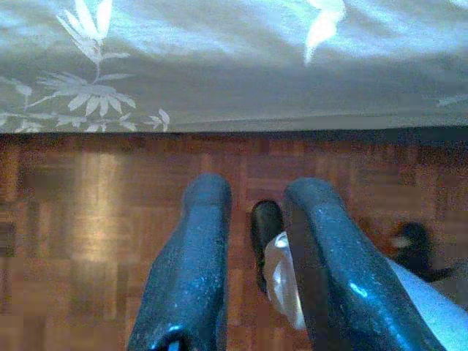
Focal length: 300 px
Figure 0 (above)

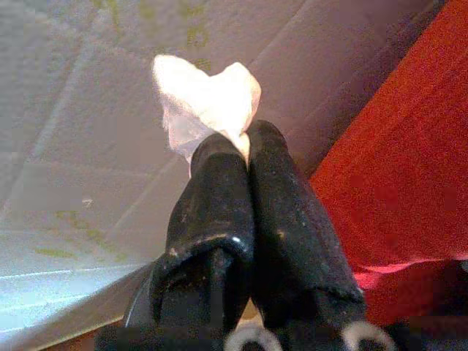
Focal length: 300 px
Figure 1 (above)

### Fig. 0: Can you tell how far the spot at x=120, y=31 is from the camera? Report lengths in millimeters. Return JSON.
{"result_mm": 251}

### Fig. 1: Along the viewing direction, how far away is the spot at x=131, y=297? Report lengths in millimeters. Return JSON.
{"result_mm": 477}

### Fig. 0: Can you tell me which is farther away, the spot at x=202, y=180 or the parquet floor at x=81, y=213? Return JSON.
{"result": "parquet floor at x=81, y=213"}

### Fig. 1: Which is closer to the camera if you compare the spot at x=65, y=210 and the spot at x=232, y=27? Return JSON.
{"result": "spot at x=232, y=27"}

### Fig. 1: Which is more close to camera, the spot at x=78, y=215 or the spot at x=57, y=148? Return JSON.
{"result": "spot at x=57, y=148"}

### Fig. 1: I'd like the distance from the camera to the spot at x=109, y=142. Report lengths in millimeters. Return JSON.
{"result_mm": 205}

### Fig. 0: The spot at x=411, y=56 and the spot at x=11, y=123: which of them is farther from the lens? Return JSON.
{"result": "spot at x=11, y=123"}

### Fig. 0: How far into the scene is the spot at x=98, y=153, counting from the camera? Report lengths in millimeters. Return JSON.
{"result_mm": 643}

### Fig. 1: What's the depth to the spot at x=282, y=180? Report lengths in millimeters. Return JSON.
{"result_mm": 62}

